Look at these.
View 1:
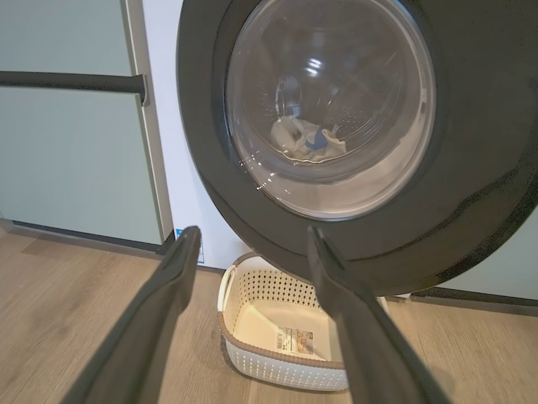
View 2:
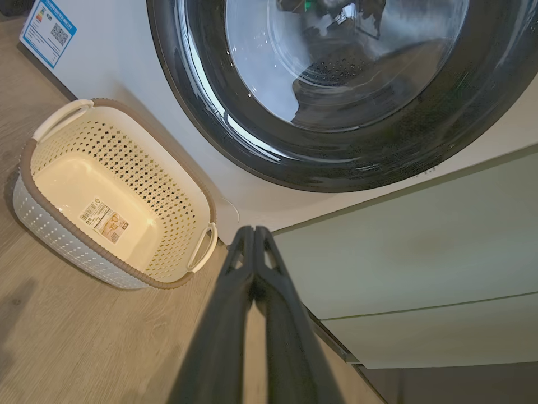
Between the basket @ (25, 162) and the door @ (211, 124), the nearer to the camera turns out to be the basket.
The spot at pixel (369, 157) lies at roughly 17.2 inches from the camera.
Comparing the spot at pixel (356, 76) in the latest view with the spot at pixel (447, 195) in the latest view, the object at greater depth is the spot at pixel (447, 195) in the latest view.
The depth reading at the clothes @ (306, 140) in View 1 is 20.6 inches.
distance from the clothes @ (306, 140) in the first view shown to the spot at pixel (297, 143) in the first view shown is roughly 0.8 inches
